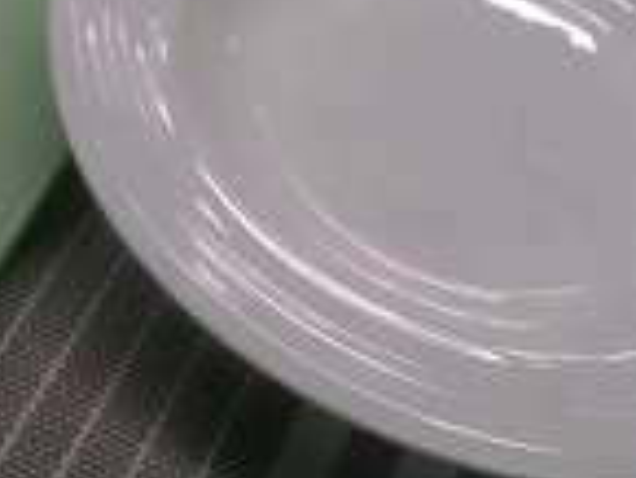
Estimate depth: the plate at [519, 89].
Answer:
~25 cm
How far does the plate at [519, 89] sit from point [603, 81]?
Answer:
~2 cm
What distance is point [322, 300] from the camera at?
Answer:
~19 cm
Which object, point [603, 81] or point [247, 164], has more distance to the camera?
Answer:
point [603, 81]
